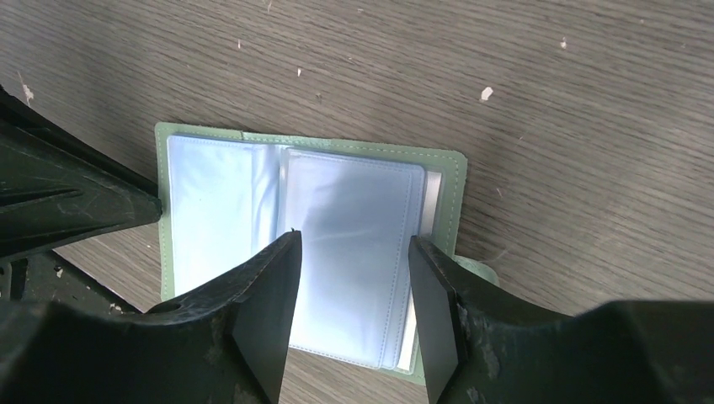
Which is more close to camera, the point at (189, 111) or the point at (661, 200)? The point at (661, 200).
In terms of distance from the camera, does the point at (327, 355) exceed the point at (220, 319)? Yep.
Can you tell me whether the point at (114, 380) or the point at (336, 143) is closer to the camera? The point at (114, 380).
